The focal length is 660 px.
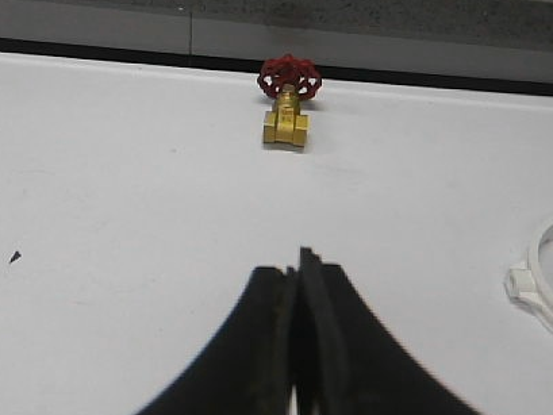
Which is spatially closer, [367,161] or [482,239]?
[482,239]

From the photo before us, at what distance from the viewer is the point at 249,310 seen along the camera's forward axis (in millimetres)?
104

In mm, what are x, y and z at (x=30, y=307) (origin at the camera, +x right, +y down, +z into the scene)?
(-140, 57, 391)

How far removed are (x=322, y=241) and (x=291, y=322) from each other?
1.118 ft

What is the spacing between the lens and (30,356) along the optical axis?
0.37 metres

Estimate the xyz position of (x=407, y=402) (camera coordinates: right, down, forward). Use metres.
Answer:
(0.015, 0.021, 0.075)

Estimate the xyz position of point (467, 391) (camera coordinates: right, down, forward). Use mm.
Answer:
(105, 101, 373)

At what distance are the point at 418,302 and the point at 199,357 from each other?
344 mm

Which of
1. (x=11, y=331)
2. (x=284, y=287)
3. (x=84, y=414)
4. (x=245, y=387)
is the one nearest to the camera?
(x=245, y=387)

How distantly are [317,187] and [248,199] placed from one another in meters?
0.05

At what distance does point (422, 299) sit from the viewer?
0.42 meters

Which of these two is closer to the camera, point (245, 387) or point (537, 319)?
point (245, 387)

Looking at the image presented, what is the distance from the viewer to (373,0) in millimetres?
538

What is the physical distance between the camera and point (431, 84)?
606 millimetres

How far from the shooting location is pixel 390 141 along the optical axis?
0.53 m

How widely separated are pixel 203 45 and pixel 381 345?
523 millimetres

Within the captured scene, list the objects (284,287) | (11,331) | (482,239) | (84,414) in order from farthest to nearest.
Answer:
(482,239) → (11,331) → (84,414) → (284,287)

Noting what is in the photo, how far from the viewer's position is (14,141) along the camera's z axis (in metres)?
0.50

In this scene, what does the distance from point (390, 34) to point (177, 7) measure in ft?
0.60

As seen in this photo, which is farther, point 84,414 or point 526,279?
point 526,279

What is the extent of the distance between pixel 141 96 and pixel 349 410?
506 mm

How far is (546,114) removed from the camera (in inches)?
22.78

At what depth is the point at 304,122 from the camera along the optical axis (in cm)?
50.9
